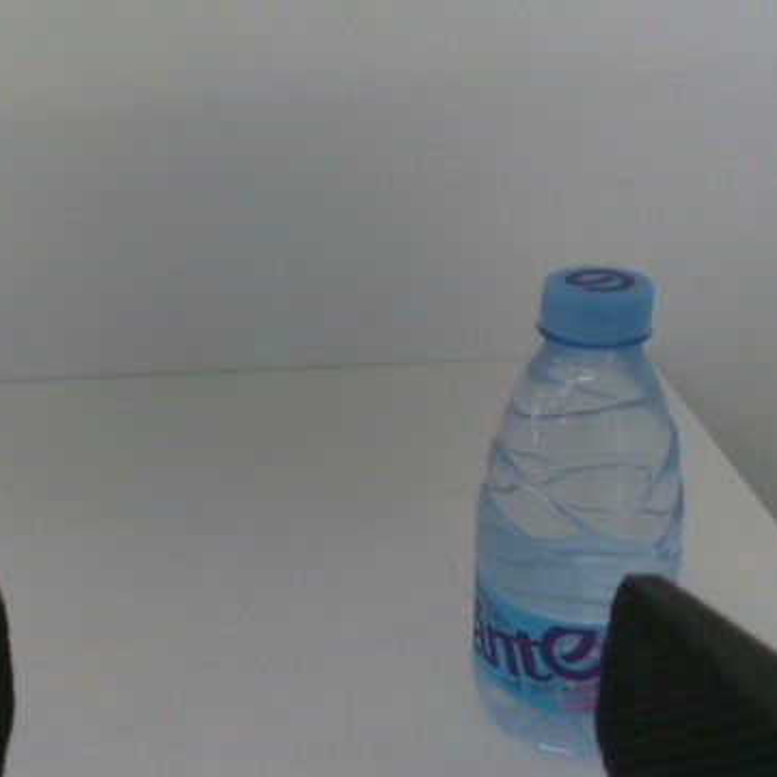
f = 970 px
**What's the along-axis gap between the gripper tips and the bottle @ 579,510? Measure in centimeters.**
Approximately 16.0 centimeters.

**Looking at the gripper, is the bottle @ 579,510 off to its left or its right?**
Right.

